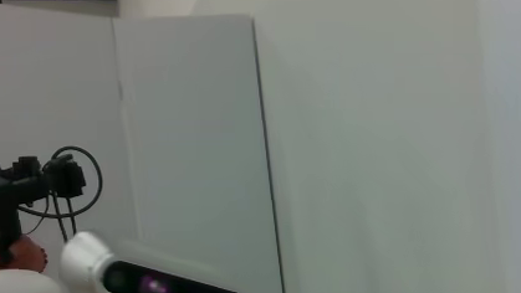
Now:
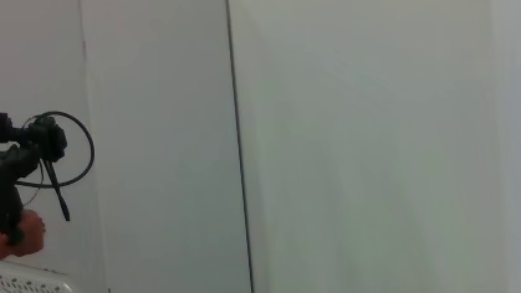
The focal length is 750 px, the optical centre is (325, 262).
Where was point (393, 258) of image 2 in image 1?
[416, 289]
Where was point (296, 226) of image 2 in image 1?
[325, 255]
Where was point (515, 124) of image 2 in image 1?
[510, 181]
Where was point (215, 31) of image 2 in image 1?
[244, 70]
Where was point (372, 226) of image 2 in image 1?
[395, 258]
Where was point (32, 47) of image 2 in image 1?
[73, 95]
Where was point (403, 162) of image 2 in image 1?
[421, 198]
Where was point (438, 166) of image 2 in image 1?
[453, 204]
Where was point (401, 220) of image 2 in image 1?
[421, 253]
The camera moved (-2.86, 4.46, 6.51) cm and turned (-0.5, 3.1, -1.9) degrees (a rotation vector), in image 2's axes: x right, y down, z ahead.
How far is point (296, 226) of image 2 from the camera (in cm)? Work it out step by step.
In image 1: (325, 255)
Lens distortion: small
Without the rotation = (325, 255) rotated by (0.5, -3.1, 1.9) degrees = (285, 248)
Parallax in y = 248 − 226 = 22 px
Pixels from centre = 248 − 262 = -14 px
Depth = (focal length × move down − pixels from centre × move ahead) ÷ parallax = (750 × 4.46 − (-14) × 6.51) ÷ 22 = (3345 − (-91.14)) ÷ 22 = 3436.14 ÷ 22 = 156.2 cm
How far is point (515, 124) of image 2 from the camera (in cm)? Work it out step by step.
In image 1: (510, 181)
Lens distortion: small
Without the rotation = (510, 181) rotated by (0.5, -3.1, 1.9) degrees = (470, 181)
Parallax in y = 181 − 124 = 57 px
Pixels from centre = 181 − 262 = -81 px
Depth = (focal length × move down − pixels from centre × move ahead) ÷ parallax = (750 × 4.46 − (-81) × 6.51) ÷ 57 = (3345 − (-527.31)) ÷ 57 = 3872.31 ÷ 57 = 67.9 cm
